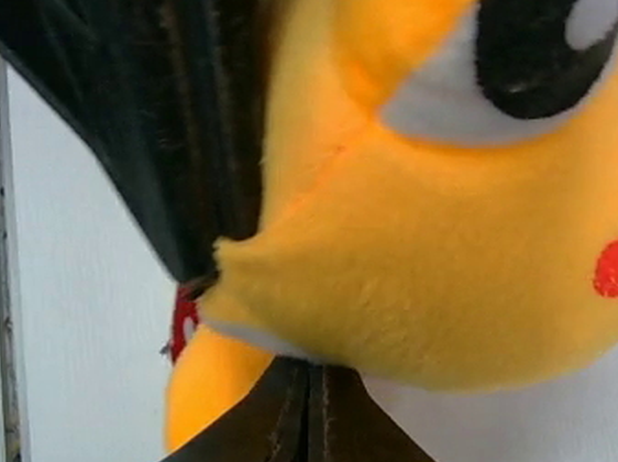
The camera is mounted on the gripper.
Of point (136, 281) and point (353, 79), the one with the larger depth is point (136, 281).
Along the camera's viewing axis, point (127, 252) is 32.8 cm out.
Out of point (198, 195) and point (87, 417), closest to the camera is point (198, 195).
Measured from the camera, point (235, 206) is 10.7 cm away.
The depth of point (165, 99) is 9.7 cm.
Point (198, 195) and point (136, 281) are 22.9 cm apart.
